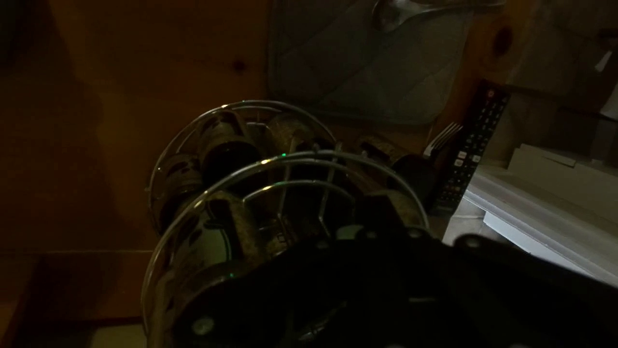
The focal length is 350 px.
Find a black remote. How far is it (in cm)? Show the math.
Location: (490, 100)
Opposite edges: (436, 215), (497, 85)
Apparent span = sqrt((497 - 436)^2 + (215 - 85)^2) = 144 px
True span: about 16.7 cm
Distance from the camera = focal length * true span / apparent span = 350 * 16.7 / 144 = 40.6 cm
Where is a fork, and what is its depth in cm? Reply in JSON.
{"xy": [447, 133], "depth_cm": 41.1}
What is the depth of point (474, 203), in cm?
165.0
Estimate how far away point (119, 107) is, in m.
0.291
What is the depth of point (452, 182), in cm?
42.8
